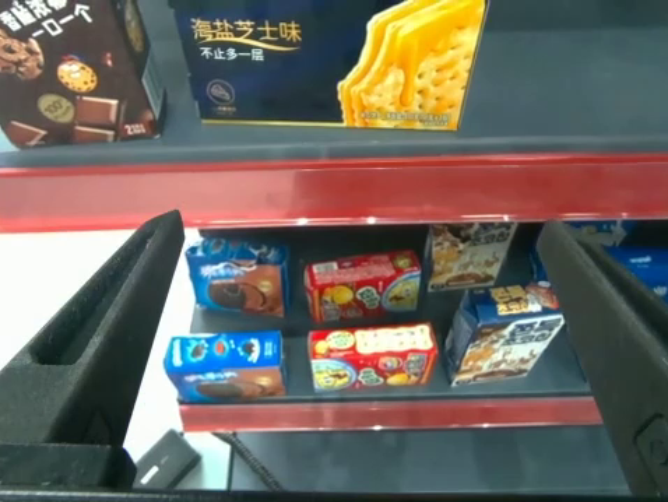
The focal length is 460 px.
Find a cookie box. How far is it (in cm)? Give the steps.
Location: (222, 365)
Opposite edges: (165, 370), (281, 364)
Size in the image = √((281 − 165)² + (370 − 364)²) = 116 px
Actual size ≈ 13.1 cm
Distance = focal length × actual size / size in the image = 460 × 13.1 / 116 = 51.9 cm
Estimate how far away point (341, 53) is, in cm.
24.1
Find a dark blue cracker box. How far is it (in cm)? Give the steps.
Location: (238, 267)
Opposite edges: (190, 270), (288, 282)
Size in the image = √((288 − 190)² + (282 − 270)²) = 99 px
Actual size ≈ 12.9 cm
Distance = focal length × actual size / size in the image = 460 × 12.9 / 99 = 59.9 cm
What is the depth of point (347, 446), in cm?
86.2
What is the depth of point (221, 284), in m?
0.608
